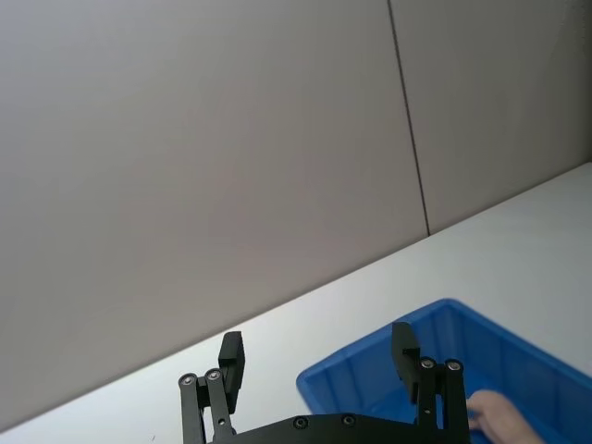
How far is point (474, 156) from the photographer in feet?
2.14

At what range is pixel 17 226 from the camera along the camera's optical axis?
40.6 centimetres

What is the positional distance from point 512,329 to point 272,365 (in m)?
0.28

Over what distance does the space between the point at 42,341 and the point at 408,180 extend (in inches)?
22.20

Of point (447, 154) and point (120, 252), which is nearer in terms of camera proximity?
point (120, 252)

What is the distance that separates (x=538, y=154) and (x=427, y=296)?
433 mm

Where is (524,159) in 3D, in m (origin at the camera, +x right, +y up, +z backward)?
(0.438, 0.110, -0.697)

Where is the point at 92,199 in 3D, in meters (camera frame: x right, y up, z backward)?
(-0.244, 0.020, -0.431)

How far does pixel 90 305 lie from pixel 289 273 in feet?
0.88

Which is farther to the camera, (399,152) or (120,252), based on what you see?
(399,152)

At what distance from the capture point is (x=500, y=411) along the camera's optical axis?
0.28m

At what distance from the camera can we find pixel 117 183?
17.29 inches

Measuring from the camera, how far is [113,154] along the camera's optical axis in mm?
432

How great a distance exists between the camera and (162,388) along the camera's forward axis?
0.44 metres

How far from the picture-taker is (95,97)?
16.32 inches

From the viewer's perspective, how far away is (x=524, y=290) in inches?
17.74

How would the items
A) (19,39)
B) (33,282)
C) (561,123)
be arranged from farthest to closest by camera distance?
(561,123)
(33,282)
(19,39)

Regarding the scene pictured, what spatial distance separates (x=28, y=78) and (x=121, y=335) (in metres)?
0.32

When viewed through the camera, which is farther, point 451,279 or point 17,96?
point 451,279

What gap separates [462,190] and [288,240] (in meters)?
0.34

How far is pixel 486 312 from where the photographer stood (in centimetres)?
43.4

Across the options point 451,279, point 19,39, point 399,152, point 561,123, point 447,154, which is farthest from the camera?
point 561,123

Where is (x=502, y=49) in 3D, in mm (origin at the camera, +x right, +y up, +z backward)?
(353, 287, -620)
